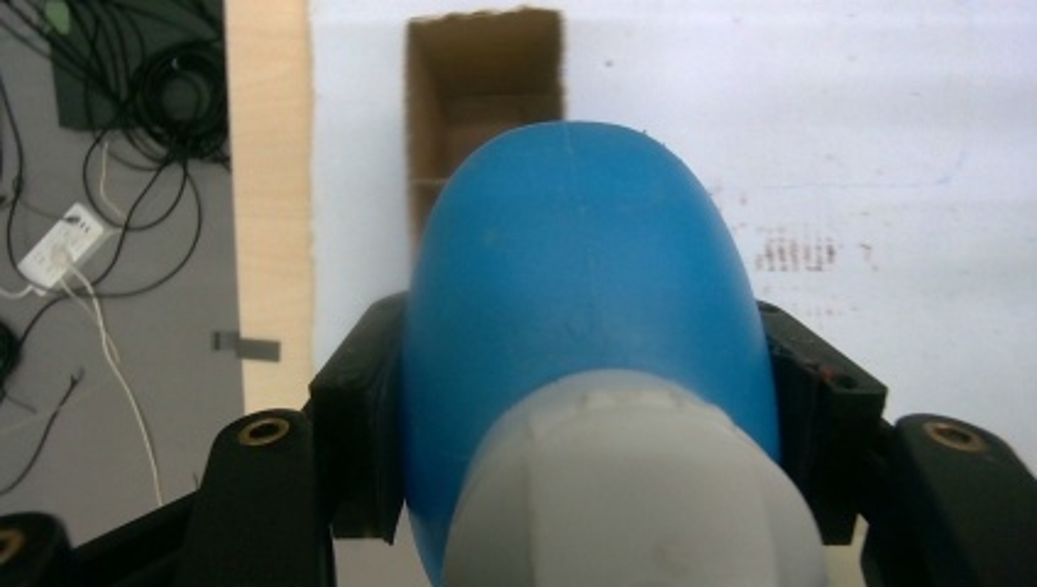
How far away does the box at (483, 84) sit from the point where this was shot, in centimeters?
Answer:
45.9 cm
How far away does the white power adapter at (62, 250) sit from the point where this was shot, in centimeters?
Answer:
129.7 cm
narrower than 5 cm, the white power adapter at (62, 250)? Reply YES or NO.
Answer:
NO
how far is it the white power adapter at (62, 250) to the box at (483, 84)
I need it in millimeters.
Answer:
1379 mm
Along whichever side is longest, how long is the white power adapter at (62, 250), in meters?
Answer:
0.227 m
